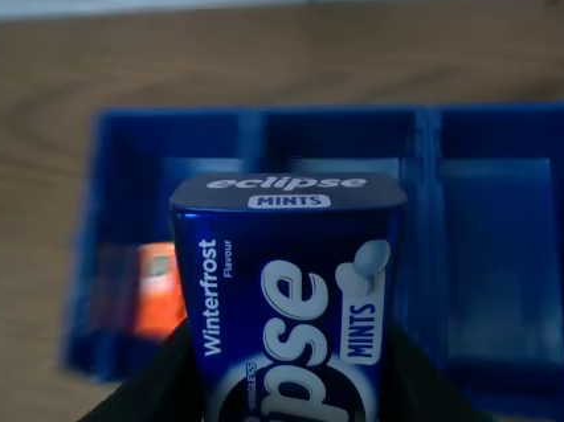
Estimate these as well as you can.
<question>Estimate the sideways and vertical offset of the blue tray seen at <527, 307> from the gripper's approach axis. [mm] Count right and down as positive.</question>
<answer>145, 127</answer>
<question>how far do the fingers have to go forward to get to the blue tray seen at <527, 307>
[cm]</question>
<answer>13.9</answer>
